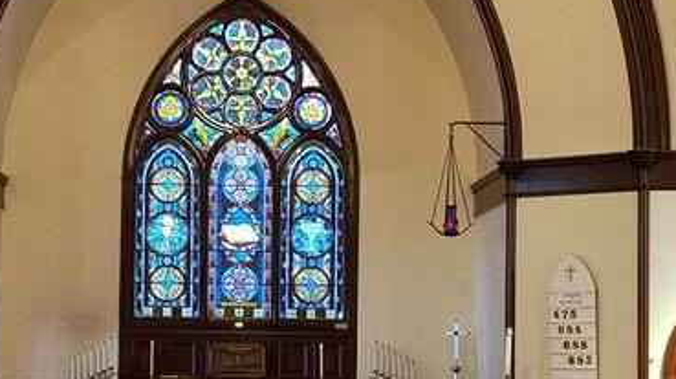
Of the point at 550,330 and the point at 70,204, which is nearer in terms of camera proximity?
the point at 550,330

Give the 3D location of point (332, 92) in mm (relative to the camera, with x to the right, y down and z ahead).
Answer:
(-66, -1144, 16448)

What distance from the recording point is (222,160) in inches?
648

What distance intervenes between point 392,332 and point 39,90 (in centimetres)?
490

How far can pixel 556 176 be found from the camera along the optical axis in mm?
13232

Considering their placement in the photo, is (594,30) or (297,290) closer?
(594,30)

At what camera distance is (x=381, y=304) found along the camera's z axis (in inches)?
629

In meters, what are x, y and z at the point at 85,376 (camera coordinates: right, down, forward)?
(-2.83, 2.09, 15.39)

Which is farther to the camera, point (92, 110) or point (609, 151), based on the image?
point (92, 110)

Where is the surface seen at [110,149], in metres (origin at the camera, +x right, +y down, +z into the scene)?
(-2.62, -0.47, 15.97)

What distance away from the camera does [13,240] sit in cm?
1554

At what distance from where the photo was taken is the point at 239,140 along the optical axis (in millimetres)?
16511

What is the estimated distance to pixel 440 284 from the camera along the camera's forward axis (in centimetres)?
1594

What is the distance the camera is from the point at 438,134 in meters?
16.2

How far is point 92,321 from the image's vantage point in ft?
51.3

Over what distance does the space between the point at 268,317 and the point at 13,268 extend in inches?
117

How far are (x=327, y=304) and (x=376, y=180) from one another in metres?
1.56

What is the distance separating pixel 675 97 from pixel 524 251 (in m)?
1.98

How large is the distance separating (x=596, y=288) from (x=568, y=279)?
0.26m

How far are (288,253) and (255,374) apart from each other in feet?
4.93

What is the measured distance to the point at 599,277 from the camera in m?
12.9
